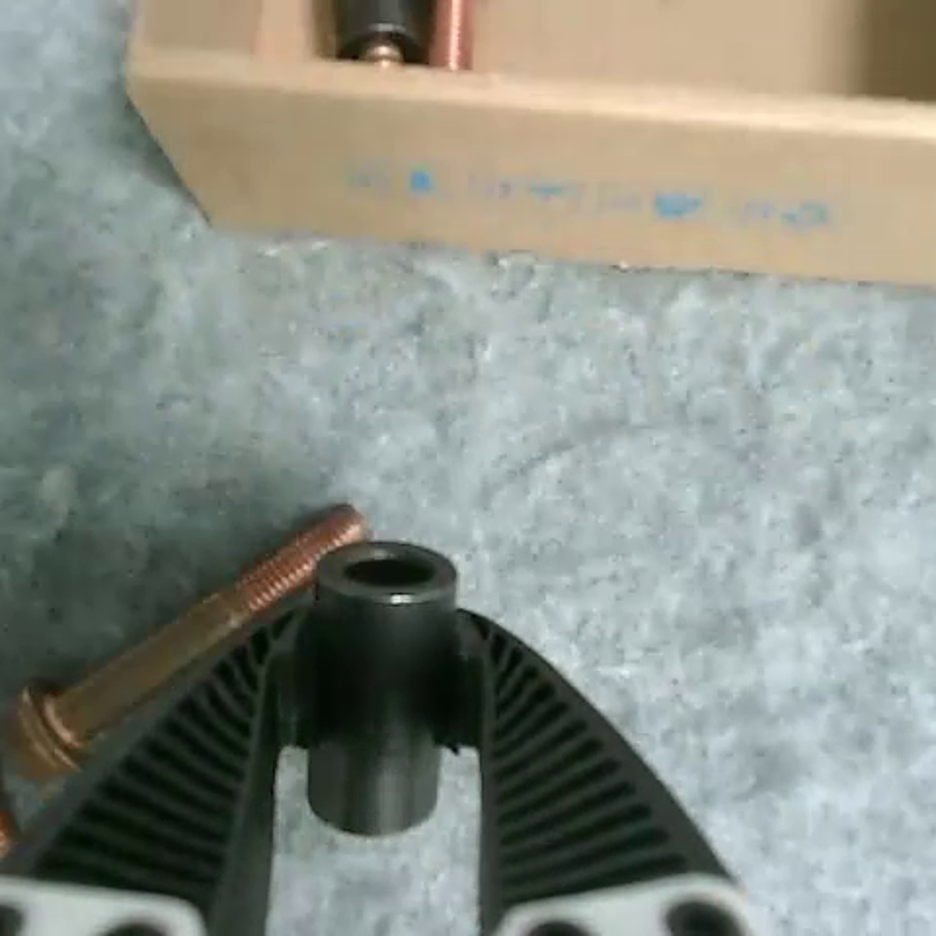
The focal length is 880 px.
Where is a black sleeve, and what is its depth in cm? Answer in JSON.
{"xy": [381, 673], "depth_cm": 11.4}
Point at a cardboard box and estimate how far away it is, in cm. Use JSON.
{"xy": [562, 168], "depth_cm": 14.5}
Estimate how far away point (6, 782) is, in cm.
16.3
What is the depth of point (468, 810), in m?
0.16
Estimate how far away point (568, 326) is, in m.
0.17
